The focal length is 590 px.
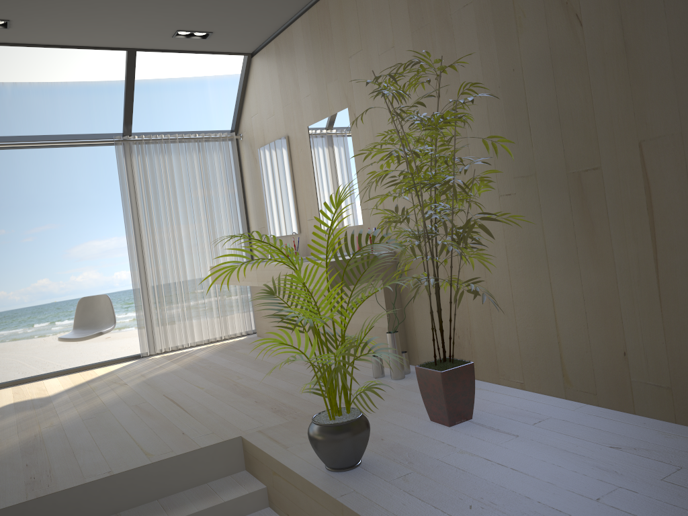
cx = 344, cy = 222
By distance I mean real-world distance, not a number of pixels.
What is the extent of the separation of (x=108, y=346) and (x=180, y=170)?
10.7 m

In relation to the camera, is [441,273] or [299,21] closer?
[441,273]

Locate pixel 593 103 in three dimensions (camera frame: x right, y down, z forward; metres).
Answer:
(1.10, -0.52, 2.61)

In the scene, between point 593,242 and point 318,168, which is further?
point 318,168

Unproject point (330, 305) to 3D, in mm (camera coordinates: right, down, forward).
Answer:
(-52, 332, 2380)

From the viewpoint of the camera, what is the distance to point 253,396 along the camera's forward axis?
372 centimetres

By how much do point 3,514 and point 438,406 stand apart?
1902 mm

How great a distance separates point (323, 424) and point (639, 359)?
4.53 ft

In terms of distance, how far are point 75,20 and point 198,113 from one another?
11737 millimetres

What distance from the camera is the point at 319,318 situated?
7.17 ft

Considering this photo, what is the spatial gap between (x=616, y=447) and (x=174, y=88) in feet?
50.0

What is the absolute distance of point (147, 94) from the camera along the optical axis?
15.6m

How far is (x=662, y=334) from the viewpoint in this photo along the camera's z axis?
8.04ft

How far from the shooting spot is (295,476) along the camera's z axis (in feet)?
8.04

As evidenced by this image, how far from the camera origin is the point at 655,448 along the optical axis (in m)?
2.23

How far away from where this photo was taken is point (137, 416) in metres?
3.60

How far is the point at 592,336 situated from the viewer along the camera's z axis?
274 centimetres

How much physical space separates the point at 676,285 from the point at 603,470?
80 centimetres

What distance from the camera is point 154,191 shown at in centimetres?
571

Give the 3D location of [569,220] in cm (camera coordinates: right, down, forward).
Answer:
(106, -1, 279)

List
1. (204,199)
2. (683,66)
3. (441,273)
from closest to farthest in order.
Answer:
(683,66) → (441,273) → (204,199)

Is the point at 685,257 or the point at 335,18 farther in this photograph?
the point at 335,18

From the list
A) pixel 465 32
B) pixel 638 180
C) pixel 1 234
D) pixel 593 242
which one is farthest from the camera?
pixel 1 234
